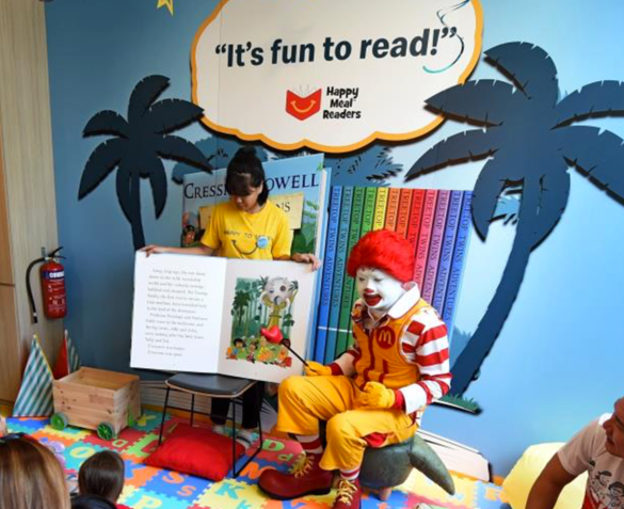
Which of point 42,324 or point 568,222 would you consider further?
point 42,324

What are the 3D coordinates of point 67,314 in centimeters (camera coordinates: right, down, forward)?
(-170, 42, 319)

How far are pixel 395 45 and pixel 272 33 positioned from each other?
67 cm

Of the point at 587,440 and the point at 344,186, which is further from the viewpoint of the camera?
the point at 344,186

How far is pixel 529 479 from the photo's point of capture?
2.03m

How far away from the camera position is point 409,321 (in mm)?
1974

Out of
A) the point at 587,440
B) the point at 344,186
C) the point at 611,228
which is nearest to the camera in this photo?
the point at 587,440

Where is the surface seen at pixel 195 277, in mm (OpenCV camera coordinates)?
(-634, 127, 2484)

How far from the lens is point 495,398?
2301 mm

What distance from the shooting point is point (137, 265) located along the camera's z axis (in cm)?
250

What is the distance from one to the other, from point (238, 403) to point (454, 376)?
1.29m

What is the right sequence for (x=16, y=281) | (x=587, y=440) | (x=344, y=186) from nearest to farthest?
(x=587, y=440)
(x=344, y=186)
(x=16, y=281)

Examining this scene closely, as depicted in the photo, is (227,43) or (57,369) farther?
(57,369)

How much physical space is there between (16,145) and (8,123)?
0.14m

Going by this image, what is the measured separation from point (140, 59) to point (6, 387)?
2288 mm

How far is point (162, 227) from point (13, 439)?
1.80m

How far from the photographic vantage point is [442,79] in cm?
217

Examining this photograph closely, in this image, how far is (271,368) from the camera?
7.93 ft

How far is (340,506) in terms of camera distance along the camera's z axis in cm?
196

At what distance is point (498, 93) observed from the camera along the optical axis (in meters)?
2.09

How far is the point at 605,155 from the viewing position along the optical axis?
1983 millimetres

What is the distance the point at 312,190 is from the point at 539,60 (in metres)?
1.23

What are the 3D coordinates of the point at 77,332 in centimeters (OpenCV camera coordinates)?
(-164, 54, 319)
